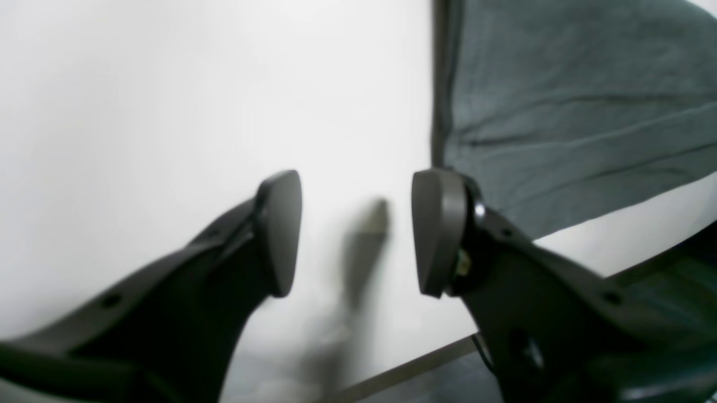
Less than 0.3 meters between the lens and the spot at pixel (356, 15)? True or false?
true
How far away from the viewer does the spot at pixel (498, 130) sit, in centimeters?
The camera is 15.5 centimeters from the spot at pixel (498, 130).
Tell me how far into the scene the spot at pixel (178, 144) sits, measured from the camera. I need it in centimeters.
Roughly 10.6 centimeters from the viewpoint.
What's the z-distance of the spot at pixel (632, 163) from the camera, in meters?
About 0.214 meters from the camera.
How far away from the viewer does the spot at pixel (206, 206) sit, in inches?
Roughly 4.6 inches from the viewpoint.
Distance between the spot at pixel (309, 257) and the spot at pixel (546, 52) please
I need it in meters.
Around 0.152 meters, point to point.
